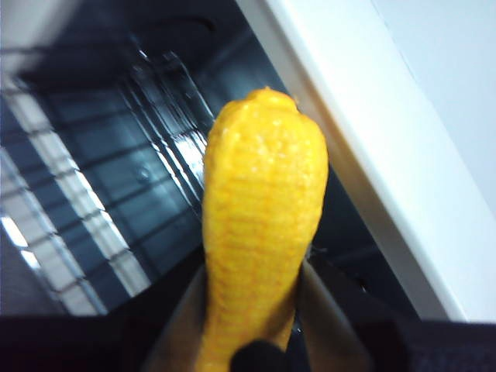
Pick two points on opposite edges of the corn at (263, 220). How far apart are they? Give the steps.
Actual span ≈ 7.6 cm
Edge pixels: (258, 338), (269, 89)
Span in the image = sqrt((269 - 258)^2 + (338 - 89)^2) = 249 px
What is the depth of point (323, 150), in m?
0.100
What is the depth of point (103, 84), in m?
0.264
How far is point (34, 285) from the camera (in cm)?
20.7
